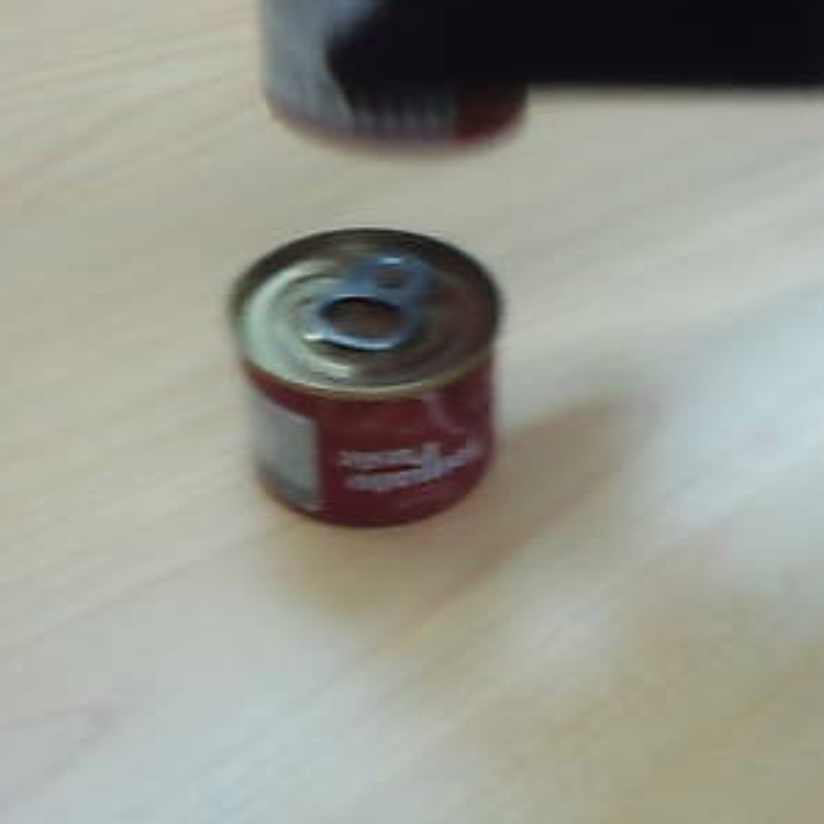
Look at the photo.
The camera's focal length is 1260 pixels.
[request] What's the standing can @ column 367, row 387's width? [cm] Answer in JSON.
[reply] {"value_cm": 4.8}
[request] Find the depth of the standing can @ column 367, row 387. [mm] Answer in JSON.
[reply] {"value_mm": 235}
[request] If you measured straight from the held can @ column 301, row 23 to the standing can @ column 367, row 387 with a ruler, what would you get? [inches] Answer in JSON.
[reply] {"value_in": 2.6}
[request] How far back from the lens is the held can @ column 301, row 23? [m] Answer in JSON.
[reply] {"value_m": 0.226}
